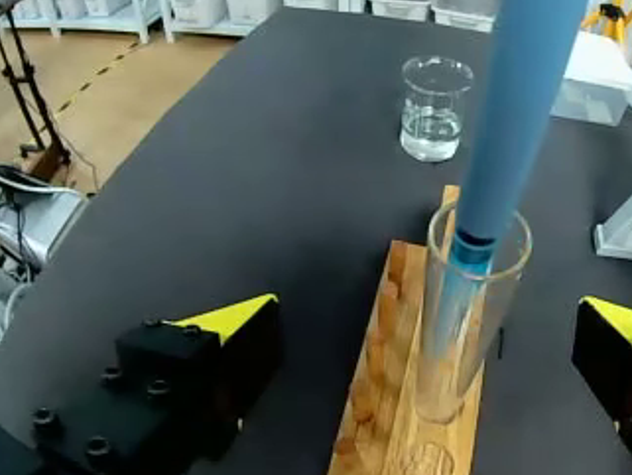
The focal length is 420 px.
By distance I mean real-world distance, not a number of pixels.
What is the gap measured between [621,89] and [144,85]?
7.020 feet

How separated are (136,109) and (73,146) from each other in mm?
372

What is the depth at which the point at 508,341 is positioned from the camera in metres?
0.264

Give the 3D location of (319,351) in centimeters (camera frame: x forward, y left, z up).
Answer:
(28.1, 0.0, -7.9)

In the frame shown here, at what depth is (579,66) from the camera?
0.362m

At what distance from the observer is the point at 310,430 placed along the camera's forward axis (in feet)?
0.813

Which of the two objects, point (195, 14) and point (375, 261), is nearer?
point (375, 261)

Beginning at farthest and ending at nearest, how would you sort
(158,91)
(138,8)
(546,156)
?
(138,8), (158,91), (546,156)

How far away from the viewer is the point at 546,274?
0.290 m

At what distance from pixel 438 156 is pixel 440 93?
0.239 ft

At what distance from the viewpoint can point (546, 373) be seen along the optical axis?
0.798ft

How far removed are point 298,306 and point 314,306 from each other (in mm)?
12

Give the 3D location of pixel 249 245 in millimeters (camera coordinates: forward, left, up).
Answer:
(342, 56, -8)

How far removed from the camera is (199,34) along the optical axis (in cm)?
226.8

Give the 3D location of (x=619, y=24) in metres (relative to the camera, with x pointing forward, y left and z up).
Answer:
(1.121, -1.139, 0.800)

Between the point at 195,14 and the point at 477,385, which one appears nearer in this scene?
the point at 477,385

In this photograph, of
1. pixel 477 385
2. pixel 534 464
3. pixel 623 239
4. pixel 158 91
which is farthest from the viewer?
pixel 158 91

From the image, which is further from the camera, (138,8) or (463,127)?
(138,8)

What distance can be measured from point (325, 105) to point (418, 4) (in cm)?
152.8

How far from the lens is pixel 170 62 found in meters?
2.086

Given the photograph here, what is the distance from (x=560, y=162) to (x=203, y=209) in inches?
13.81

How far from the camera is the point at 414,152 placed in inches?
15.06

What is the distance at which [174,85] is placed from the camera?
76.06 inches
